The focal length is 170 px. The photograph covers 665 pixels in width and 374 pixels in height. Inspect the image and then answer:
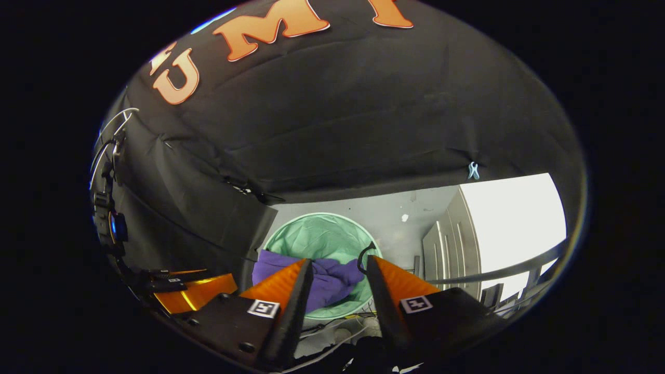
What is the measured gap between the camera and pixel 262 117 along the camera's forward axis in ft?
1.88

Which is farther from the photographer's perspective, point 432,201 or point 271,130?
point 432,201

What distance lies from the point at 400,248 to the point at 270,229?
0.98 meters

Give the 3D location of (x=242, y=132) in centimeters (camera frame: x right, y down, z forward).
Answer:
(-41.1, -30.5, 62.6)

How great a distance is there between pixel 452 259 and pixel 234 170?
1.17 metres

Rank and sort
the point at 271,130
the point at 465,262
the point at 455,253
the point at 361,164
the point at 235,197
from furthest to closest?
the point at 235,197 → the point at 361,164 → the point at 271,130 → the point at 455,253 → the point at 465,262

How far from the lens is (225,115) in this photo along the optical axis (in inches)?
20.49

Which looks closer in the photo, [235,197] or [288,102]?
[288,102]

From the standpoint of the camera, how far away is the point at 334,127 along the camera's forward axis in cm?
65.4

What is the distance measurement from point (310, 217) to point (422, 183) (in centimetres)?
80.4

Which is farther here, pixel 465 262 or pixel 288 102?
pixel 288 102

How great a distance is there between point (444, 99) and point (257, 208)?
4.534ft

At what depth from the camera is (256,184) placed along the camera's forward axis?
1.04 meters

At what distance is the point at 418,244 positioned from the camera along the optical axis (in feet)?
2.90

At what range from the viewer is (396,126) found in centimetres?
65.0

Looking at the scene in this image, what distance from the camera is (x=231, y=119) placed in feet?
1.80

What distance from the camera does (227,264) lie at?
86.8 centimetres

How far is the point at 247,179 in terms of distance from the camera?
0.97m

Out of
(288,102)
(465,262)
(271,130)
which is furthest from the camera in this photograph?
(271,130)

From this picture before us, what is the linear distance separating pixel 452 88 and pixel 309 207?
123.6 centimetres

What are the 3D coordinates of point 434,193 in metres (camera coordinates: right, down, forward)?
(0.698, 0.016, 1.004)

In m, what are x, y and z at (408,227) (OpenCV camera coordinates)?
(0.475, 0.259, 0.961)

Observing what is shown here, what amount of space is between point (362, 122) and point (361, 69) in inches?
10.38
